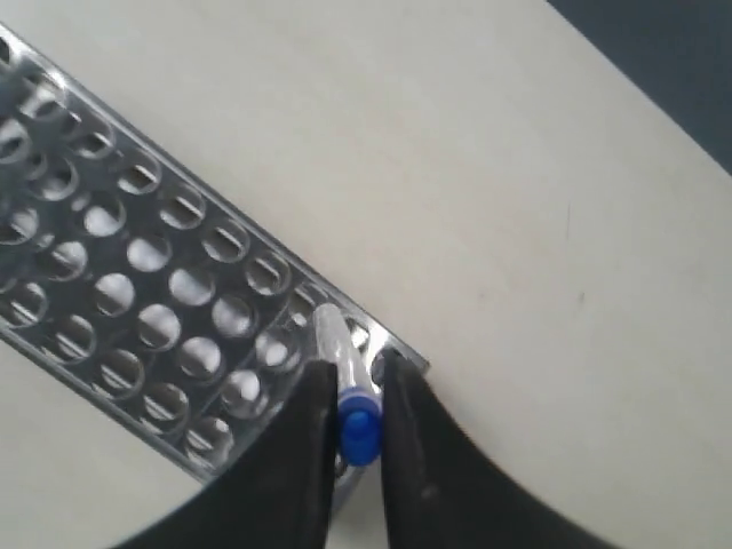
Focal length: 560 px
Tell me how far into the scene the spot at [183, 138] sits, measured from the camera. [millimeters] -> 358
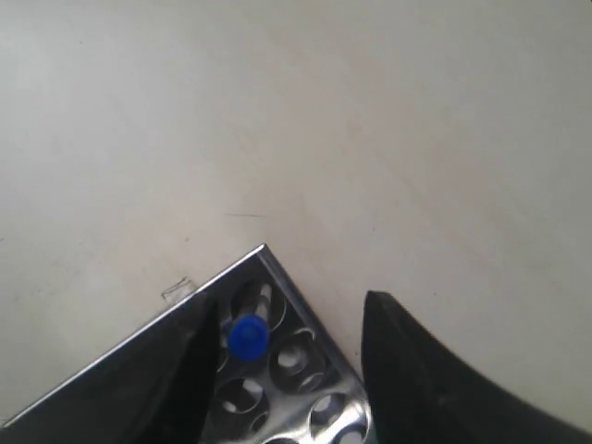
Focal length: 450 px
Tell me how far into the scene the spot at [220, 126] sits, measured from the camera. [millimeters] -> 270
